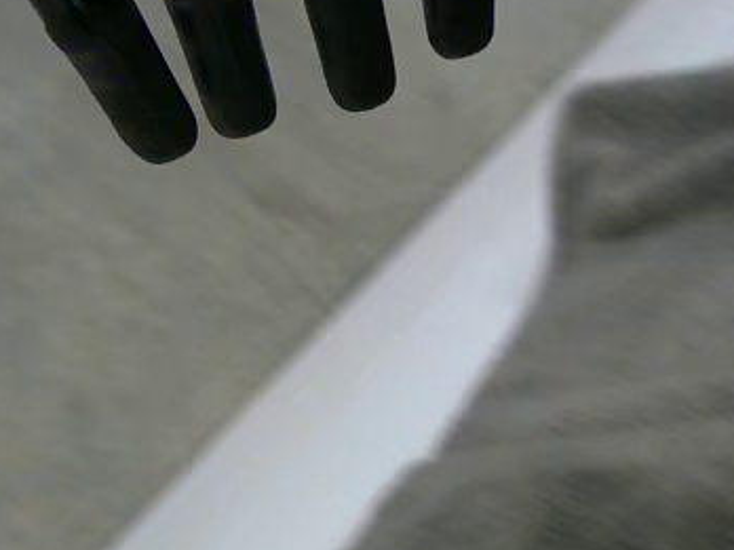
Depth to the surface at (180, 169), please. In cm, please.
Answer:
70.4 centimetres
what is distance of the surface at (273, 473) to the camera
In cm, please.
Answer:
55.0 centimetres
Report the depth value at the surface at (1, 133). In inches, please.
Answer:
25.8 inches
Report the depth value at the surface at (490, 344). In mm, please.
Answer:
465 millimetres
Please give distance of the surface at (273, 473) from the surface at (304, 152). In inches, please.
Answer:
12.0 inches
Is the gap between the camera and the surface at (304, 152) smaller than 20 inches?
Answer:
no
